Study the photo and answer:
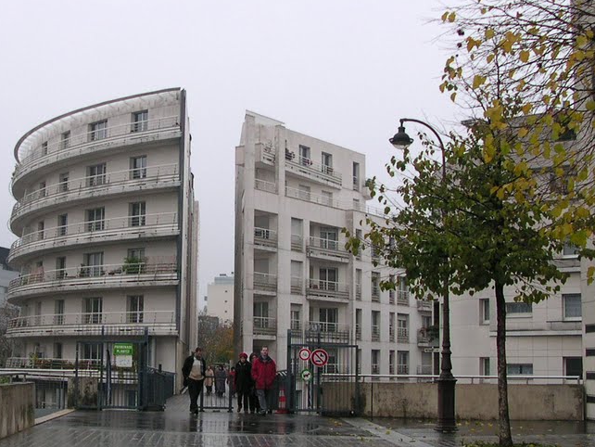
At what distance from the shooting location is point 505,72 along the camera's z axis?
31.6 feet

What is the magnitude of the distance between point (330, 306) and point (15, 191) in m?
25.2

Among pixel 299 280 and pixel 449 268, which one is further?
pixel 299 280

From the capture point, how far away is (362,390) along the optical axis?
23868 mm

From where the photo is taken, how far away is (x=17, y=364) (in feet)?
194

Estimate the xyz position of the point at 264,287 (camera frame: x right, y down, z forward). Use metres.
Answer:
(-2.21, 4.26, 61.22)

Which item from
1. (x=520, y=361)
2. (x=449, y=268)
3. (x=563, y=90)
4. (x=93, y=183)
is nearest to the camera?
(x=563, y=90)

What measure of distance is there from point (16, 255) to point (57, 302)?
20.3 feet

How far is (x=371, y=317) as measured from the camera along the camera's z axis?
2723 inches

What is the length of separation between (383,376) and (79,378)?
29.1 ft

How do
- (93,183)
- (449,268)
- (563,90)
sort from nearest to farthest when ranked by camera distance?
(563,90), (449,268), (93,183)

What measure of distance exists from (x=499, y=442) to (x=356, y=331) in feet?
173

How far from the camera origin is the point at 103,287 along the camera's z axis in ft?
178

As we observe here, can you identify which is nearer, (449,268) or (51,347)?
(449,268)

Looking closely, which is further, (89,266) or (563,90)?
(89,266)

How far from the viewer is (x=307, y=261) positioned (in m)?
63.7

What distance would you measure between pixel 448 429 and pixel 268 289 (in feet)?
141

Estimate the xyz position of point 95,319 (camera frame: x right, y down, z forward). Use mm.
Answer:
(-12433, 5920, 55812)

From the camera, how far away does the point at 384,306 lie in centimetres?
7025

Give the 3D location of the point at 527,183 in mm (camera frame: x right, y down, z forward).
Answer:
(2131, -372, 8636)

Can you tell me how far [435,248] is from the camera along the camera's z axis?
15.5 metres

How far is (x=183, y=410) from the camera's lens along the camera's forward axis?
96.9 feet

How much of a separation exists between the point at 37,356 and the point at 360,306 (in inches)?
940
